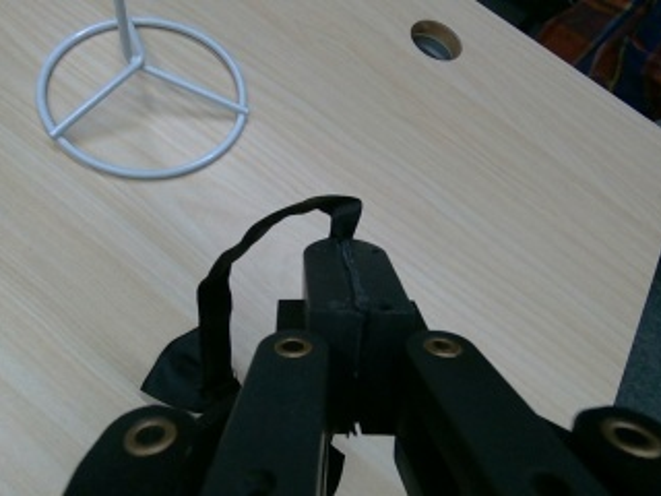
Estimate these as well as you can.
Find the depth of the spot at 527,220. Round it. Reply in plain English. The camera is separated from the spot at 527,220 by 14 in.
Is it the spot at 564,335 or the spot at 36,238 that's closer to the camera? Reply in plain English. Of the spot at 564,335 and the spot at 36,238, the shallower in depth is the spot at 36,238.
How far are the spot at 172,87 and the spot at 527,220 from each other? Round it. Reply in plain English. Measured point to point, the spot at 172,87 and the spot at 527,220 are 11 in apart.
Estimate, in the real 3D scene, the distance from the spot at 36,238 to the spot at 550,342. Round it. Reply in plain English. The Euclidean distance from the spot at 36,238 to the spot at 550,342 measures 13 in.
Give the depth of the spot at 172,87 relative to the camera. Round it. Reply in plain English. Relative to the camera, the spot at 172,87 sits at a depth of 12 in.
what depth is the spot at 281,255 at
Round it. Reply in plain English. The distance from the camera to the spot at 281,255 comes out to 11 in.
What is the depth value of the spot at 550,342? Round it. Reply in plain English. The depth of the spot at 550,342 is 12 in.
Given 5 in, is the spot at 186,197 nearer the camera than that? no
